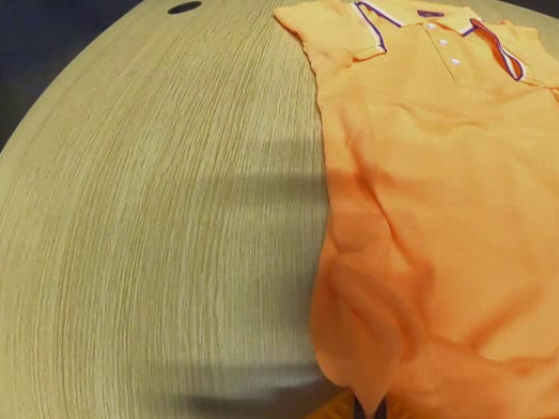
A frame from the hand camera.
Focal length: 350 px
- camera distance difference the wooden table near (130,238) vs the orange polo shirt near (479,216): 3.5 cm
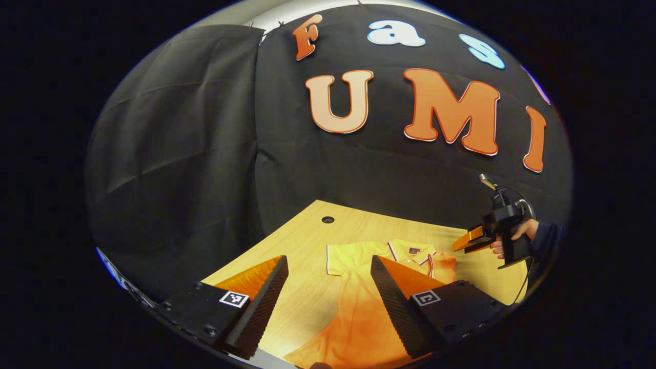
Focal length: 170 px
- camera distance difference the surface at (236,113) vs the table near (287,246): 15.4 cm
